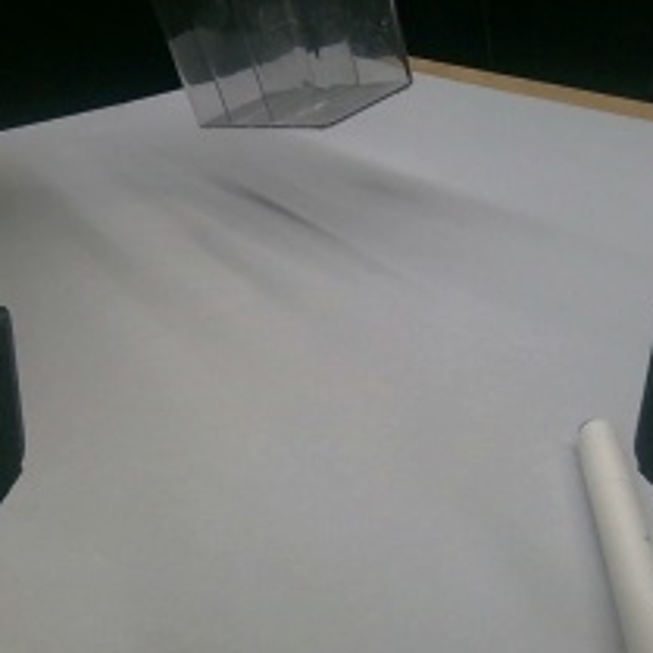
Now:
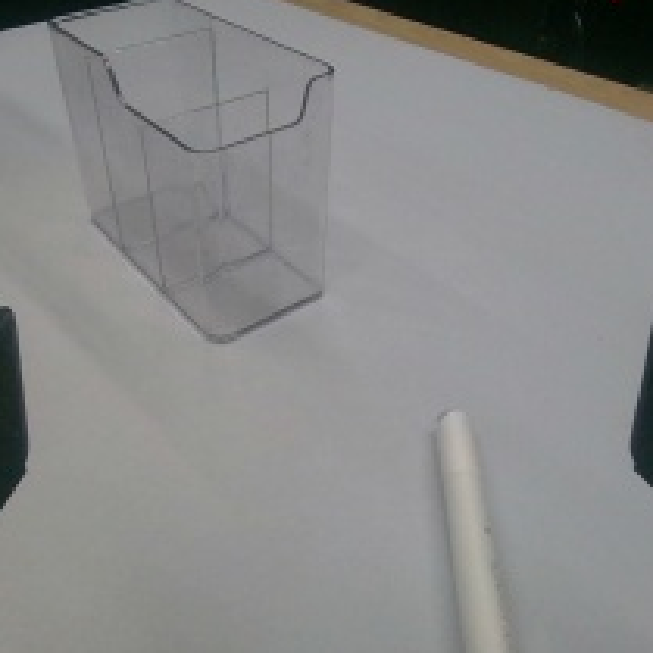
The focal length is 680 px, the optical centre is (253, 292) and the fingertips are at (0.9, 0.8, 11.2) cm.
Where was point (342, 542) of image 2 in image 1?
[479, 549]
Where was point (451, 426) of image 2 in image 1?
[593, 435]
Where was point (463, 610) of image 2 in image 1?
[626, 618]
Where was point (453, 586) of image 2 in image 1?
[610, 595]
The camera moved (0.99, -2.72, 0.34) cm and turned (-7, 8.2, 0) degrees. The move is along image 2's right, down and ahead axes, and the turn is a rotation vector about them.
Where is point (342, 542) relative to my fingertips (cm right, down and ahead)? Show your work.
Match in image 1: (479, 549)
Lens distortion: small
Without the rotation = (479, 549) rotated by (7, -8.2, 0) degrees = (369, 451)
Disparity in y = 451 - 542 = -91 px
Pixels from centre = 451 - 292 = 159 px
Depth = (focal length * move down - pixels from centre * move ahead) / disparity = (680 * (-2.72) - 159 * 0.34) / (-91) = (-1849.6 - 54.06) / (-91) = -1903.66 / (-91) = 20.9 cm
Right of the camera = (x - centre x) * depth / focal length = (342 - 253) * 20.9 / 680 = 2.7 cm
Down from the camera = (y - centre y) * depth / focal length = (542 - 292) * 20.9 / 680 = 7.7 cm
From the fingertips = (right, down, depth) - fingertips = (2.7, 7.7, 20.9) - (0.9, 0.8, 11.2) = (1.8, 6.9, 9.7) cm
Would the fingertips close on that exact spot? no
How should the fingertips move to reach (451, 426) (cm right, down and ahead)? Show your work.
Match in image 1: (593, 435)
Lens distortion: small
Without the rotation = (593, 435) rotated by (7, -8.2, 0) degrees = (474, 344)
Disparity in y = 344 - 426 = -82 px
Pixels from centre = 344 - 292 = 52 px
Depth = (focal length * move down - pixels from centre * move ahead) / disparity = (680 * (-2.72) - 52 * 0.34) / (-82) = (-1849.6 - 17.68) / (-82) = -1867.28 / (-82) = 22.8 cm
Right of the camera = (x - centre x) * depth / focal length = (451 - 253) * 22.8 / 680 = 6.6 cm
Down from the camera = (y - centre y) * depth / focal length = (426 - 292) * 22.8 / 680 = 4.5 cm
From the fingertips = (right, down, depth) - fingertips = (6.6, 4.5, 22.8) - (0.9, 0.8, 11.2) = (5.7, 3.7, 11.6) cm
Would the fingertips close on that exact spot? no
